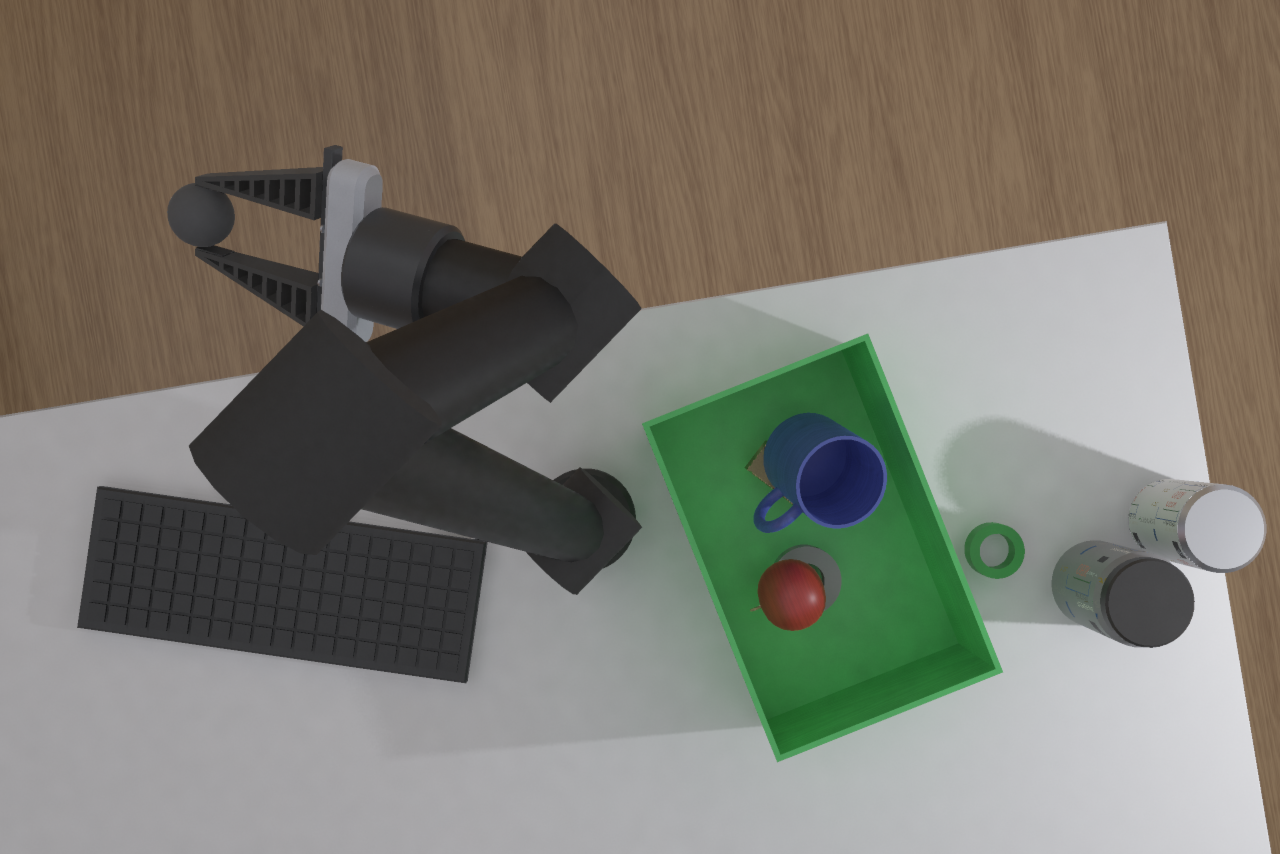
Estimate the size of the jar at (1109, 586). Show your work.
Physical size ≈ 12.9 cm
Edges: (1057, 564), (1190, 621)
Size in the image = √((1190 - 1057)² + (621 - 564)²) = 145 px
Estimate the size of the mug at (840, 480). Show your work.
Physical size ≈ 10.5 cm
Edges: (764, 468), (885, 488)
Size in the image = √((885 - 764)² + (488 - 468)²) = 123 px
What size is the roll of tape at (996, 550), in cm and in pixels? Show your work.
Physical size ≈ 5.3 cm
Edges: (966, 541), (1022, 559)
Size in the image = √((1022 - 966)² + (559 - 541)²) = 59 px
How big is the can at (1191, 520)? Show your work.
Physical size ≈ 11.6 cm
Edges: (1131, 506), (1264, 539)
Size in the image = √((1264 - 1131)² + (539 - 506)²) = 137 px
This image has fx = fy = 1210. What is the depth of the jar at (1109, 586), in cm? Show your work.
Depth = focal length · physical size / size in the image = 1210 · 12.9 / 145 = 107.6 cm
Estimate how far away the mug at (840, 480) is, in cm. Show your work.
Depth = focal length · physical size / size in the image = 1210 · 10.5 / 123 = 103.3 cm
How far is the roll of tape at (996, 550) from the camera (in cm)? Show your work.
Depth = focal length · physical size / size in the image = 1210 · 5.3 / 59 = 108.7 cm
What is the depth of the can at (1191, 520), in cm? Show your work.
Depth = focal length · physical size / size in the image = 1210 · 11.6 / 137 = 102.5 cm
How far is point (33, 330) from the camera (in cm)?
200.2
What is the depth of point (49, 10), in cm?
200.1
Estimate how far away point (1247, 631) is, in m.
2.003
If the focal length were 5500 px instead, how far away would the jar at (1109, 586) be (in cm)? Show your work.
Depth = focal length · physical size / size in the image = 5500 · 12.9 / 145 = 489.3 cm
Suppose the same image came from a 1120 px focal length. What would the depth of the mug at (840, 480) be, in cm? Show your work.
Depth = focal length · physical size / size in the image = 1120 · 10.5 / 123 = 95.6 cm
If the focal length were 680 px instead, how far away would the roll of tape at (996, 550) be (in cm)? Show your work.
Depth = focal length · physical size / size in the image = 680 · 5.3 / 59 = 61.1 cm
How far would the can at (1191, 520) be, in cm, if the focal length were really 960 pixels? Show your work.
Depth = focal length · physical size / size in the image = 960 · 11.6 / 137 = 81.3 cm
